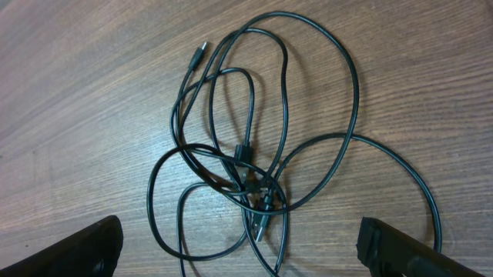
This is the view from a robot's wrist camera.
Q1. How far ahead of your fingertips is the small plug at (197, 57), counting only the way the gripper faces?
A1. That'd be 16.4 centimeters.

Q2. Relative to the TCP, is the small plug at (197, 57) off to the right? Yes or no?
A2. No

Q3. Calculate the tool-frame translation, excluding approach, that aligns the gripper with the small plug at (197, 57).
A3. Move the gripper 4.3 centimeters to the left and 4.4 centimeters up.

